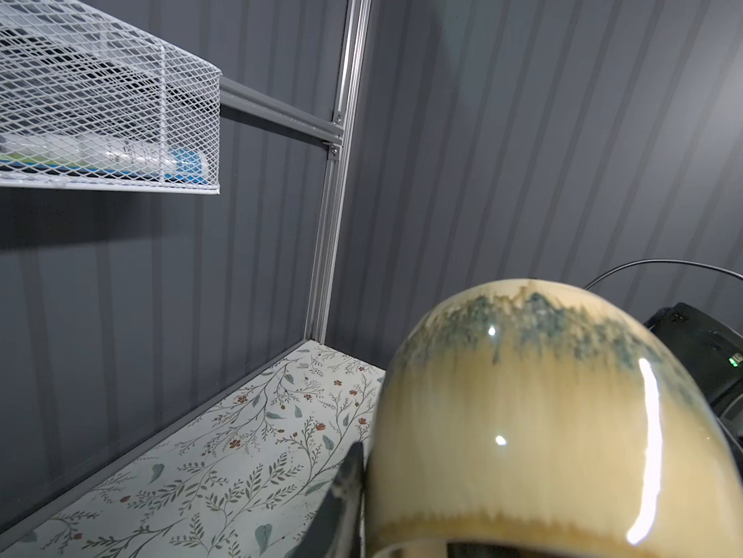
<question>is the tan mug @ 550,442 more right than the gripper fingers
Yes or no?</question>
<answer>Yes.</answer>
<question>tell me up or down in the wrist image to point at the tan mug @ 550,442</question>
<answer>Up.</answer>
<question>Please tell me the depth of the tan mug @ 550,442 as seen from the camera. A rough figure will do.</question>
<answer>~6 centimetres.</answer>
